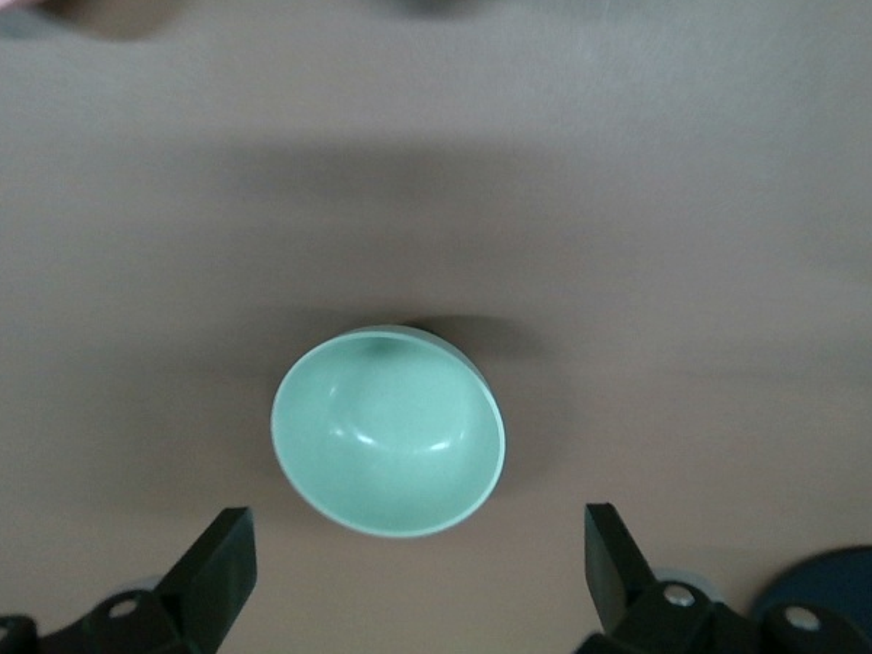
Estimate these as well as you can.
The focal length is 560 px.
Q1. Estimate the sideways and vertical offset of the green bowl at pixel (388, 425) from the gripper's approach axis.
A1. 3.3 centimeters left, then 4.1 centimeters down

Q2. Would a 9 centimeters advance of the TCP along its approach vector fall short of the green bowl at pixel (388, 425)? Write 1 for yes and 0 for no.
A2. 1

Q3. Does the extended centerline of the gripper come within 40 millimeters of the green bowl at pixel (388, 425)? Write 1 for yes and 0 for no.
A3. 0

